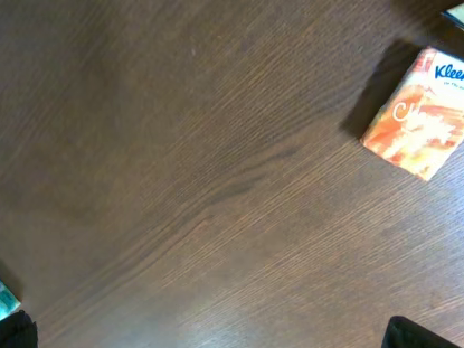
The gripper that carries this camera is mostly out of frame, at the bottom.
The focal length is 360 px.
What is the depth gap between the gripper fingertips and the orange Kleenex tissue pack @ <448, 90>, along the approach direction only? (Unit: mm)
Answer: 170 mm ahead.
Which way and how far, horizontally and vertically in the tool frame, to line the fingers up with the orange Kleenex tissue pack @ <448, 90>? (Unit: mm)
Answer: You'd move 154 mm right and 40 mm up.
